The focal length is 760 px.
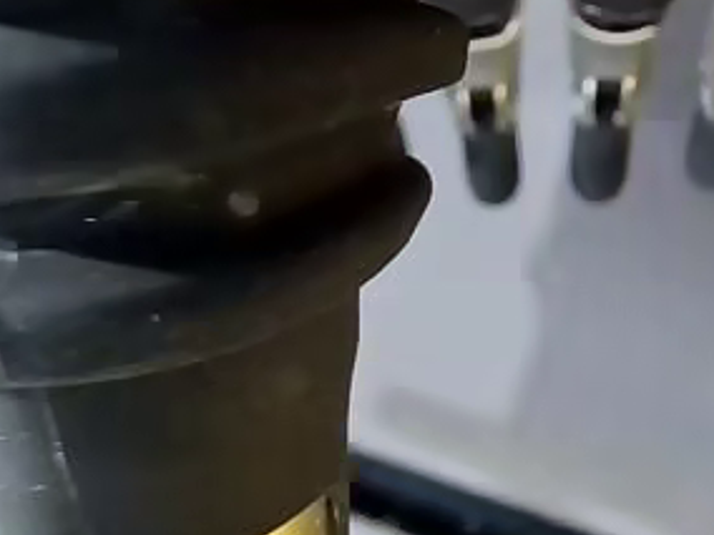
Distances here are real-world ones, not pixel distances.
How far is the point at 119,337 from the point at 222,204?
0.040ft

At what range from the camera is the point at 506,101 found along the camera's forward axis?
0.575 ft

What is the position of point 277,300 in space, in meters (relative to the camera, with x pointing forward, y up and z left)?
(0.064, -0.003, 0.006)

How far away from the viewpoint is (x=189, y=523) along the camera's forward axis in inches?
2.93

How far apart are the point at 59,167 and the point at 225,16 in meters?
0.015

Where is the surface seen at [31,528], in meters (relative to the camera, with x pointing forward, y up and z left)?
(0.073, -0.023, 0.028)

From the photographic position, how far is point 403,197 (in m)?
0.073

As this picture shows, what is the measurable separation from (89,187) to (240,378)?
0.022m

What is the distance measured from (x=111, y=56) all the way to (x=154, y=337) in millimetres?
21

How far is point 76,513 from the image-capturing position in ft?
0.235

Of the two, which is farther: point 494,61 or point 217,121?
point 494,61

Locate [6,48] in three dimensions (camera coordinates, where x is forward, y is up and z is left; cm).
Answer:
(5.1, 1.3, 2.1)

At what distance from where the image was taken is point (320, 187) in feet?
0.218

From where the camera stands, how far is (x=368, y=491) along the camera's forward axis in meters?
0.603

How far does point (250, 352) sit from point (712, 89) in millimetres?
126

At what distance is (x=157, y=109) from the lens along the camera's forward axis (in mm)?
53

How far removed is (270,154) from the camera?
6.1 cm

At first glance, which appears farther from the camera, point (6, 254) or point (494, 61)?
point (494, 61)

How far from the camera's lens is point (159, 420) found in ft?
0.225
